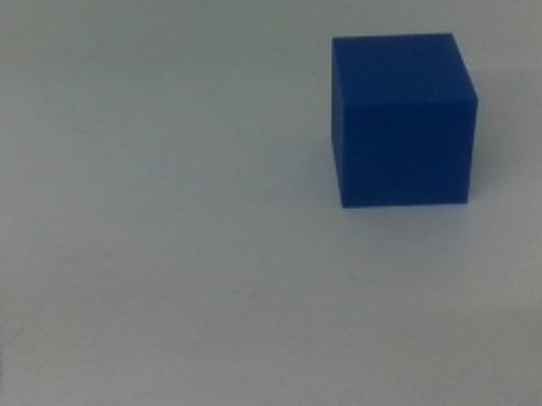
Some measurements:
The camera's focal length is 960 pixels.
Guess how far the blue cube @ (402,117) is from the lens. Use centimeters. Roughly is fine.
36cm

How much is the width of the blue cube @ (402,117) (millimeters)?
54mm

